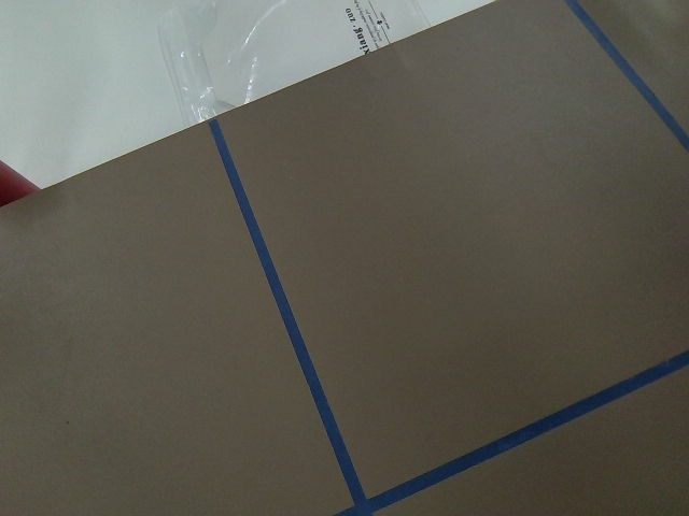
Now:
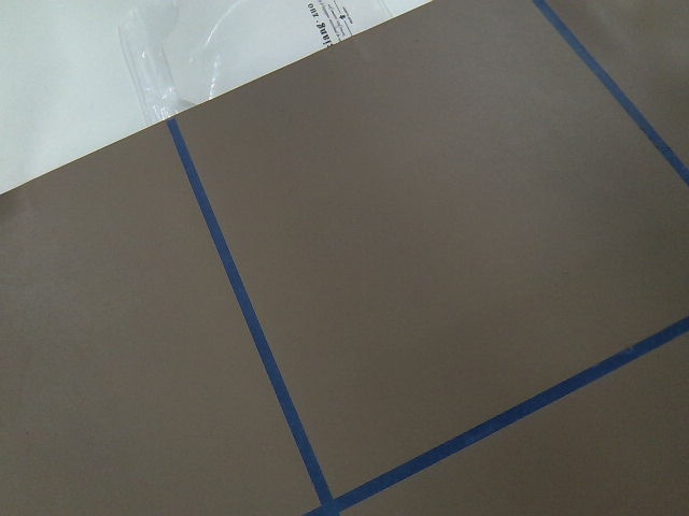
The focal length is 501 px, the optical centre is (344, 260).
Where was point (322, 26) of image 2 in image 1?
[359, 31]
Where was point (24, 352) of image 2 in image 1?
[66, 342]
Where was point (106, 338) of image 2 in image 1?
[146, 332]
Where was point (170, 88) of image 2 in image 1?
[208, 88]
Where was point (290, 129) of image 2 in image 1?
[330, 133]
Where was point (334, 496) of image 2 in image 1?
[367, 496]
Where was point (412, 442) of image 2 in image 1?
[447, 446]
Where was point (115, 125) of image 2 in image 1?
[153, 123]
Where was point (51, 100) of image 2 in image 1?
[91, 97]
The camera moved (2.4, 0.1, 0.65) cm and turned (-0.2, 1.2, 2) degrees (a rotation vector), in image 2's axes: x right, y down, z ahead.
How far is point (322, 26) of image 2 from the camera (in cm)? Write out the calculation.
Match in image 1: (359, 31)
Lens distortion: small
Without the rotation = (359, 31) rotated by (0.2, -1.2, -2) degrees = (340, 29)
Parallax in x = 340 - 322 = 18 px
Pixels from centre = 340 - 344 = -4 px
Depth = (focal length × move right - pixels from centre × move ahead) / parallax = (501 × 2.4 - (-4) × 0.65) / 18 = (1202.4 - (-2.6)) / 18 = 1205 / 18 = 66.9 cm
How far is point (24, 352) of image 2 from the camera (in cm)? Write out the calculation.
Match in image 1: (66, 342)
Lens distortion: small
Without the rotation = (66, 342) rotated by (0.2, -1.2, -2) degrees = (55, 351)
Parallax in x = 55 - 24 = 31 px
Pixels from centre = 55 - 344 = -289 px
Depth = (focal length × move right - pixels from centre × move ahead) / parallax = (501 × 2.4 - (-289) × 0.65) / 31 = (1202.4 - (-187.85)) / 31 = 1390.25 / 31 = 44.8 cm
